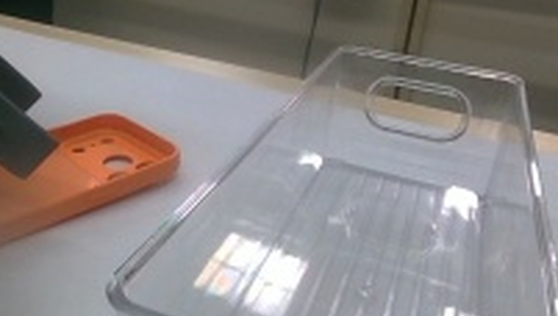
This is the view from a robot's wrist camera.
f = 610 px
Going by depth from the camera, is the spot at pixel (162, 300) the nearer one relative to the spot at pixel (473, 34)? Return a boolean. true
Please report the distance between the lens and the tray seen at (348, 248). 29.4cm
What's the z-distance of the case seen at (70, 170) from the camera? 32.5cm
